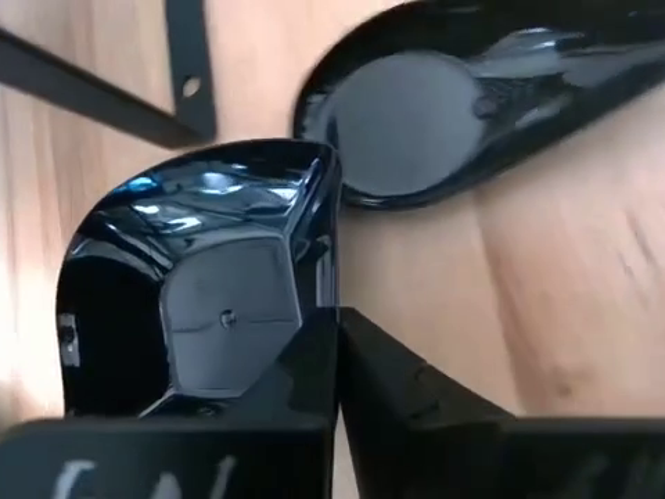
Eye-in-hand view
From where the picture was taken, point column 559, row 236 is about 10.8 centimeters away.
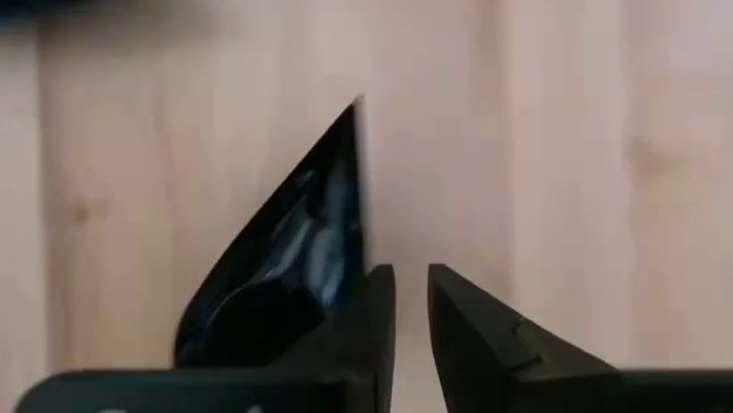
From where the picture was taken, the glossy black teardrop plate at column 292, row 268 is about 11.2 centimeters away.
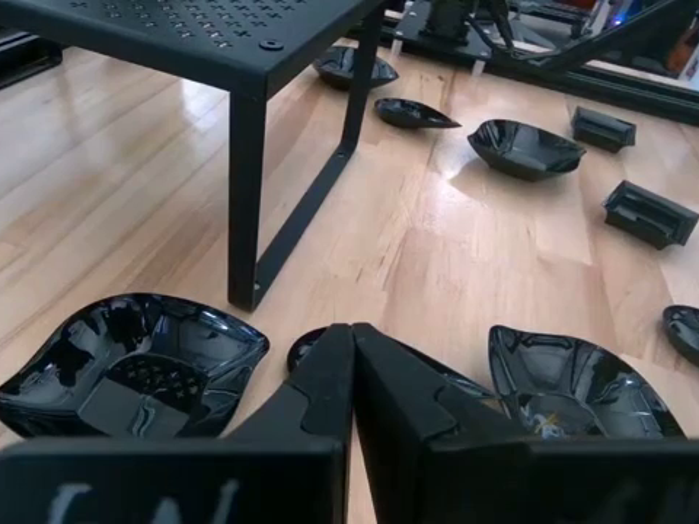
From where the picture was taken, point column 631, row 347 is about 29.8 centimeters away.
